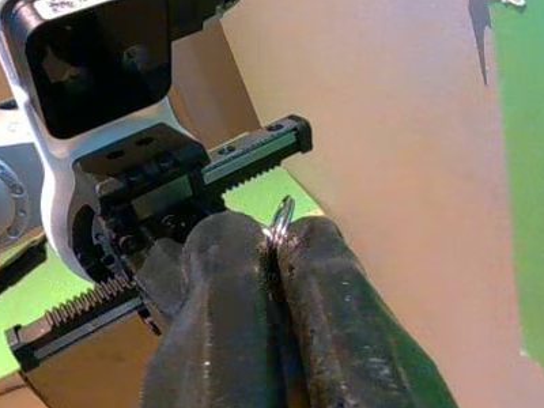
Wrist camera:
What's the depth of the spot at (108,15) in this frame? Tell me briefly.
Relative to the camera, the spot at (108,15) sits at a depth of 14.5 centimeters.
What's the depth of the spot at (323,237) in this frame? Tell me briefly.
Relative to the camera, the spot at (323,237) sits at a depth of 8.9 centimeters.
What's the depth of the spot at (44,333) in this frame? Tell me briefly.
Relative to the camera, the spot at (44,333) sits at a depth of 16.5 centimeters.
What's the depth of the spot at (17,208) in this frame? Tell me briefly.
Relative to the camera, the spot at (17,208) sits at a depth of 24.3 centimeters.
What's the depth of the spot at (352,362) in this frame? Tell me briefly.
Relative to the camera, the spot at (352,362) sits at a depth of 6.1 centimeters.
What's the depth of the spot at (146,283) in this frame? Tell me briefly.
Relative to the camera, the spot at (146,283) sits at a depth of 13.0 centimeters.
